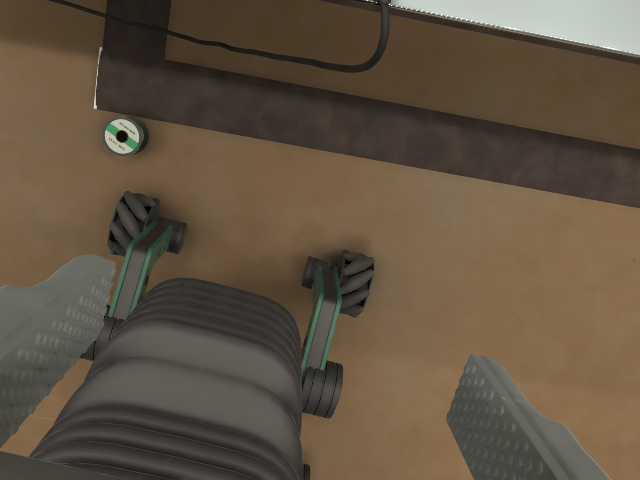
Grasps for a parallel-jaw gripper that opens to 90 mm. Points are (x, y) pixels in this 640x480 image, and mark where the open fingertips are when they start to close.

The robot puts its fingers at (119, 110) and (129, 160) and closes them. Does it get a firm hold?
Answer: Yes

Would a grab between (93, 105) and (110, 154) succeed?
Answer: No

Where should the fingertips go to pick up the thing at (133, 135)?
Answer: [[120, 110], [132, 160]]

